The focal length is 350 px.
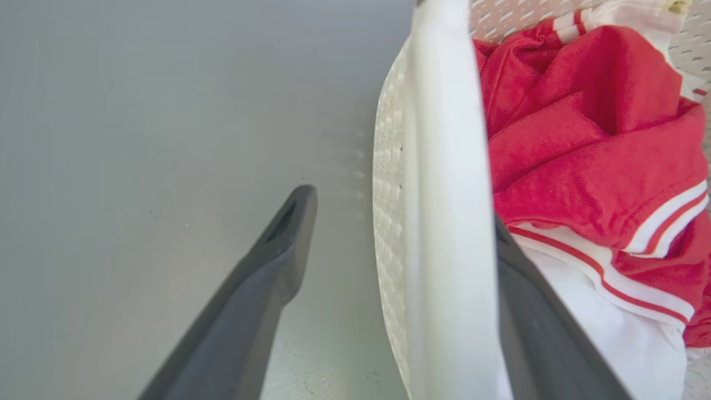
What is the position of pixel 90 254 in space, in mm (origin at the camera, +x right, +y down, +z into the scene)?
(-142, 29, 193)

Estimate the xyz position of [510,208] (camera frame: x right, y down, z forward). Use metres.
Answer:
(0.065, 0.004, 0.144)

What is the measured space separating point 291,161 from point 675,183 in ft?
0.595

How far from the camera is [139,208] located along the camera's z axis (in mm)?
195

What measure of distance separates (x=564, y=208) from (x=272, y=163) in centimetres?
14.9

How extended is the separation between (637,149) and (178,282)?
9.00 inches

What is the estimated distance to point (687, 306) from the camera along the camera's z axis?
0.149 metres

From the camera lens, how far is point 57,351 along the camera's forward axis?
0.193 m

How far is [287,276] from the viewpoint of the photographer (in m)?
0.087

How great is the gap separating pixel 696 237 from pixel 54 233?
0.313 meters

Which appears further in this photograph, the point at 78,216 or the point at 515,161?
the point at 78,216

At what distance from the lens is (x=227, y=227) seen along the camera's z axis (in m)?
0.201

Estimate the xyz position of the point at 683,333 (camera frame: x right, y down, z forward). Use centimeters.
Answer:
(16.2, 6.7, 16.3)

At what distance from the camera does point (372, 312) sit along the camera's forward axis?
212 mm

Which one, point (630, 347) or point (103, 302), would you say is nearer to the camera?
point (630, 347)

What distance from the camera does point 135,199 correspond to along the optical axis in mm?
194

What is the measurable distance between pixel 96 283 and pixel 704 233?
0.986ft

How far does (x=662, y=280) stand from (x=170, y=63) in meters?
0.272

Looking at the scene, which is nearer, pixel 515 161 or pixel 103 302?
pixel 515 161

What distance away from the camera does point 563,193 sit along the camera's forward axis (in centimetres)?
13.2

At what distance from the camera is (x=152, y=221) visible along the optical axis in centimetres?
19.6
